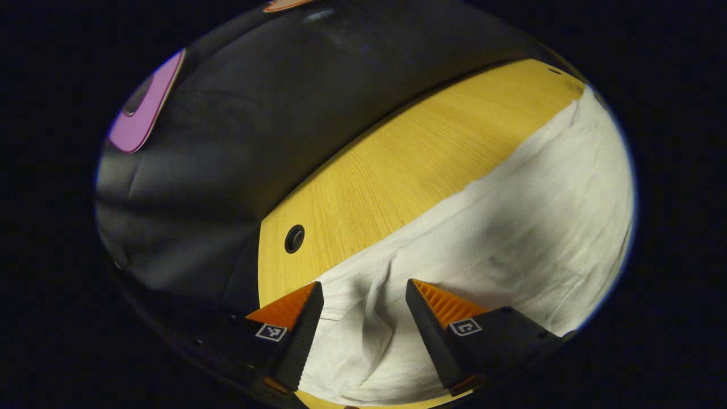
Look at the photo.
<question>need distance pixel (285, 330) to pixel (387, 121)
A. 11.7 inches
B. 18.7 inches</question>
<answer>A.</answer>
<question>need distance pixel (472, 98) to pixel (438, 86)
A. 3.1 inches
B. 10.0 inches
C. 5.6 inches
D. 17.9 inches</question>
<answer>A.</answer>
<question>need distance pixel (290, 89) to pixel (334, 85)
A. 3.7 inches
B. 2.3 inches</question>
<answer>B.</answer>
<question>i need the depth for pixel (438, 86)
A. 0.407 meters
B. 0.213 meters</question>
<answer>B.</answer>
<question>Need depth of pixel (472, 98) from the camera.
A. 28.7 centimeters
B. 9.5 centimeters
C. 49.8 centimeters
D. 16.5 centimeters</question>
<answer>D.</answer>
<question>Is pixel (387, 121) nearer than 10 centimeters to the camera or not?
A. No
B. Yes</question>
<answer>A.</answer>
